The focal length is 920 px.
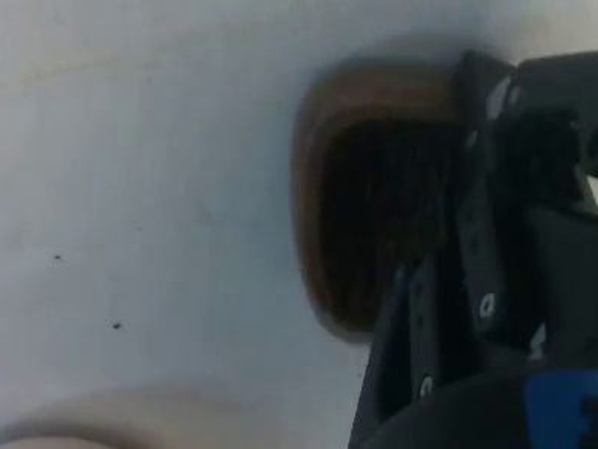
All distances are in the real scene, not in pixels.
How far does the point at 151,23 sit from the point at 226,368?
14.8 cm

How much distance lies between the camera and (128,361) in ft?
1.165

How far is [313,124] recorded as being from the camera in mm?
273

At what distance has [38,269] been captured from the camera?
32.4 cm

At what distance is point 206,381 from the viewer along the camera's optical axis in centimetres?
36.2

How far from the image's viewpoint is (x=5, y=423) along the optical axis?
0.384 metres

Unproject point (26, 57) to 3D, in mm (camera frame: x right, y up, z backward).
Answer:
(-76, 47, -268)

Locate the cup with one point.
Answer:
(362, 206)

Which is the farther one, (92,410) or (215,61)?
(92,410)

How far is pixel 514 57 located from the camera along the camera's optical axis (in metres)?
0.259

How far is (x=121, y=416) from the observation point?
37.8 centimetres

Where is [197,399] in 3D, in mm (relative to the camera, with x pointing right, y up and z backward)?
(-40, -69, -369)

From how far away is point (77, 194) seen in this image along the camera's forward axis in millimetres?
301

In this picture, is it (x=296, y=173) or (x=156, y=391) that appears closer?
(x=296, y=173)

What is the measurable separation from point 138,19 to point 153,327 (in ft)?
0.414

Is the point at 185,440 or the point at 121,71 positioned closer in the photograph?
the point at 121,71

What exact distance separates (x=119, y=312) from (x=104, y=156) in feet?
0.231

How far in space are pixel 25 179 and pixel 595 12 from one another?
0.178 m
